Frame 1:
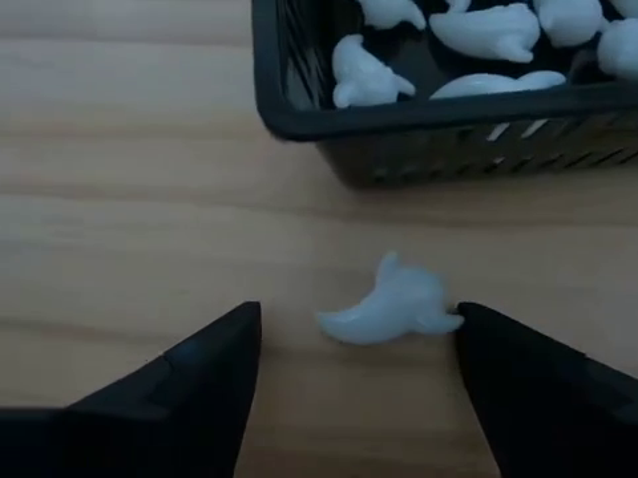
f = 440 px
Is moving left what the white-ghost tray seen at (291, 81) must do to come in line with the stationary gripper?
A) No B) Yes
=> A
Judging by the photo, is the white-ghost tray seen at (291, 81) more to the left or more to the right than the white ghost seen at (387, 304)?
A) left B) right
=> A
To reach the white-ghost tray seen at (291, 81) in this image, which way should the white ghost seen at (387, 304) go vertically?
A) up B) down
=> A
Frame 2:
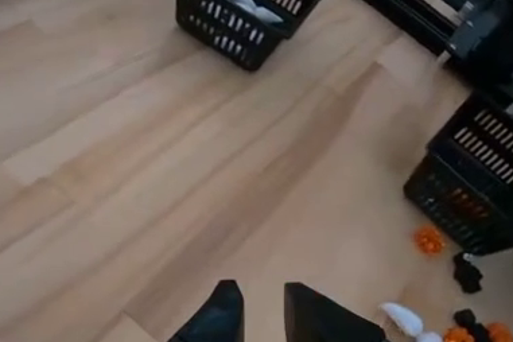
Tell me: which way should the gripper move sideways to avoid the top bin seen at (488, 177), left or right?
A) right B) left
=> B
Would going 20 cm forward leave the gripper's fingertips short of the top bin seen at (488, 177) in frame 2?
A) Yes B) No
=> A
